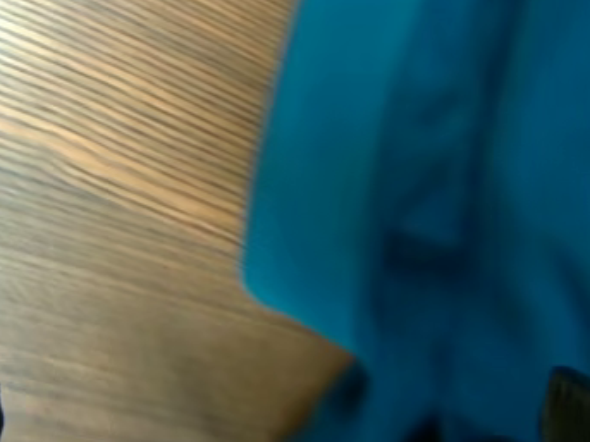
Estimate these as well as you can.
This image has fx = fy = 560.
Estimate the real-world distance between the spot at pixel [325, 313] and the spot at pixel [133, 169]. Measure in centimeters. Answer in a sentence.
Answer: As the crow flies, the spot at pixel [325, 313] to the spot at pixel [133, 169] is 7.3 centimeters.
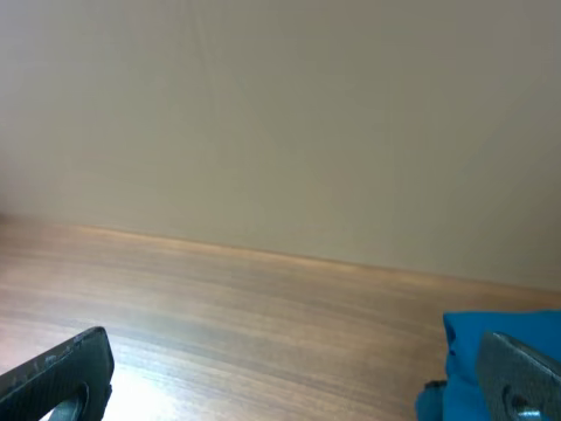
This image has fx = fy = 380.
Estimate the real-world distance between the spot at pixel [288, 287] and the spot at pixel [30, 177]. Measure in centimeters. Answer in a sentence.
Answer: As the crow flies, the spot at pixel [288, 287] to the spot at pixel [30, 177] is 62.3 centimeters.
